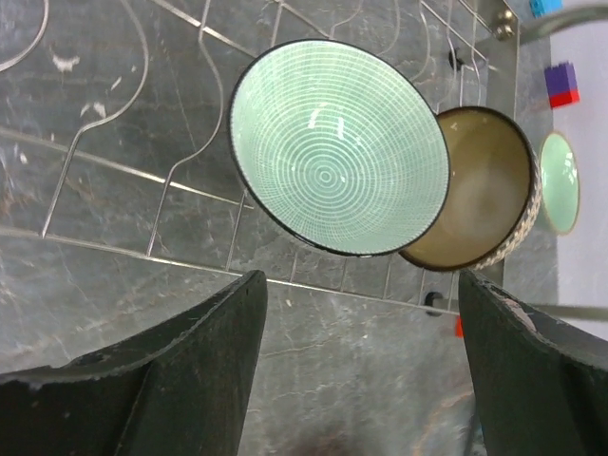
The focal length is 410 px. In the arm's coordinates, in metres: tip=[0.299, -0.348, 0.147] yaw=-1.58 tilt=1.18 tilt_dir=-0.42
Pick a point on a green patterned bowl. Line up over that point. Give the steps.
Green patterned bowl: at (341, 157)
Spot straight below the gripper: (205, 281)
Offset right in the image ≈ 0.038 m
Offset up in the image ≈ 0.067 m
Image right, in the arm's axes = (cos(yaw), sin(yaw)) = (cos(-1.58), sin(-1.58)) = (-0.009, -1.000)
Image up, in the arm's axes = (-sin(yaw), cos(yaw)) = (1.000, -0.009)
Move = offset right × image right + offset up × image up = 0.038 × (-0.009, -1.000) + 0.067 × (1.000, -0.009) = (0.067, -0.039) m
New position = tip + move = (0.299, -0.348) + (0.067, -0.039) = (0.366, -0.387) m
Length of the move = √(0.067² + (-0.039)²) = 0.078 m
Lined up before the move (within 0.02 m)? 0.078 ≥ 0.02, so no
